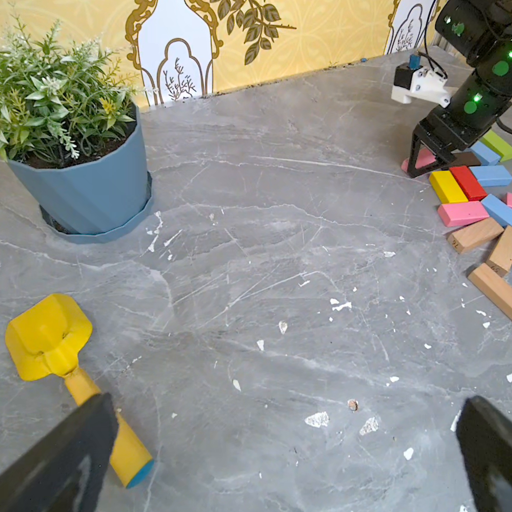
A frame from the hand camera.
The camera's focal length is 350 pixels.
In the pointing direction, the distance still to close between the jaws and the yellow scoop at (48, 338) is 18 cm.
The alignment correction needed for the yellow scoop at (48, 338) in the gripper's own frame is 21 cm left and 16 cm down.
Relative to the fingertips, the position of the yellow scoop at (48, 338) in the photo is higher.
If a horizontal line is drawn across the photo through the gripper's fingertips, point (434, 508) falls below it.
